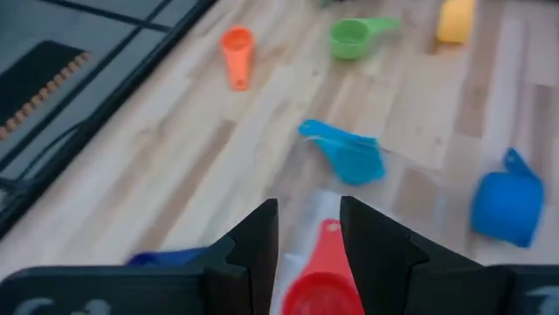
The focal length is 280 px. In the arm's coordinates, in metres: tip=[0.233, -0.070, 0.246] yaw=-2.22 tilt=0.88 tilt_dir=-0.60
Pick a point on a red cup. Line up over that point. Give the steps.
Red cup: pixel (323, 294)
Where the gripper would land: (304, 287)
Error right in the image ≈ 0.021 m
Error up in the image ≈ -0.008 m
Image right, in the arm's axes = (cos(yaw), sin(yaw)) = (cos(-2.22), sin(-2.22)) = (-0.605, -0.797)
Image up, in the arm's axes = (-sin(yaw), cos(yaw)) = (0.797, -0.605)
Move = error right · image right + error up · image up = 0.021 · (-0.605, -0.797) + (-0.008) · (0.797, -0.605) = (-0.019, -0.012) m
New position = tip + move = (0.233, -0.070) + (-0.019, -0.012) = (0.214, -0.082) m
Length of the move = √((-0.019)² + (-0.012)²) = 0.022 m
Lined up before moving (within 0.02 m)? 0.022 ≥ 0.02, so no
